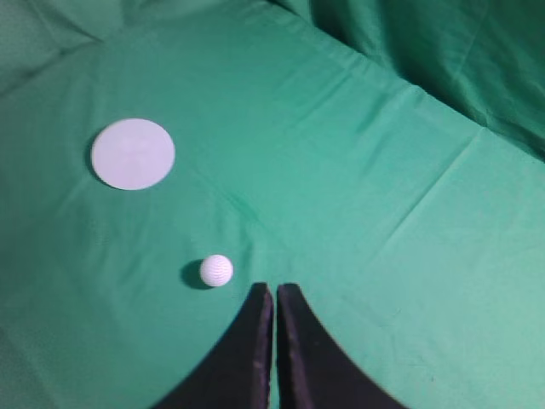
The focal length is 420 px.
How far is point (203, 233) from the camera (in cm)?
59.1
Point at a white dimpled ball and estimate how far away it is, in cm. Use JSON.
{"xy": [216, 267], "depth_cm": 52.2}
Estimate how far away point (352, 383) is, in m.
0.070
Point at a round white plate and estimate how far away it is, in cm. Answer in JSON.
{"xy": [133, 151], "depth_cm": 65.3}
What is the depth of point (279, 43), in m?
0.799
